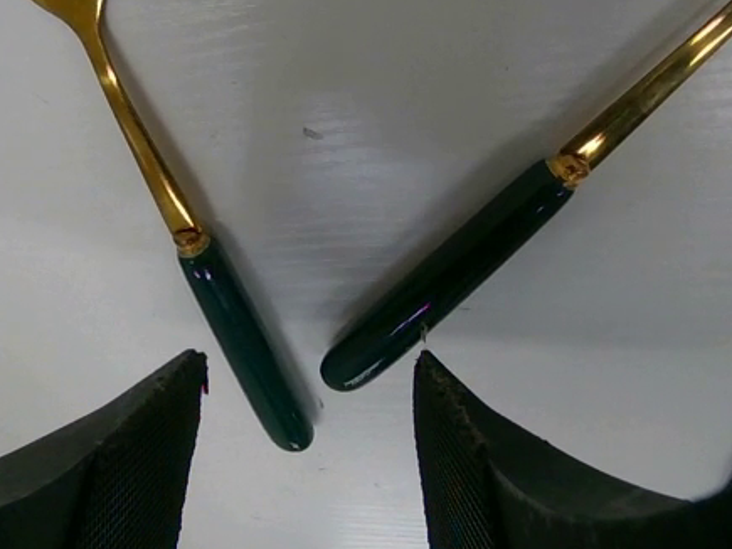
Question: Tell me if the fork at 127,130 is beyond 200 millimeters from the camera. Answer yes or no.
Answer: no

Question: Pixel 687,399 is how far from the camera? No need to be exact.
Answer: 183 millimeters

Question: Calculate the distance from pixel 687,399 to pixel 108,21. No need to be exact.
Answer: 170 millimeters

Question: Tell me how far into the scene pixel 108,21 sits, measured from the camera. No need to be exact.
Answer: 124 millimeters

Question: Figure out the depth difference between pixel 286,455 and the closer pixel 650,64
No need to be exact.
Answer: 99 millimeters

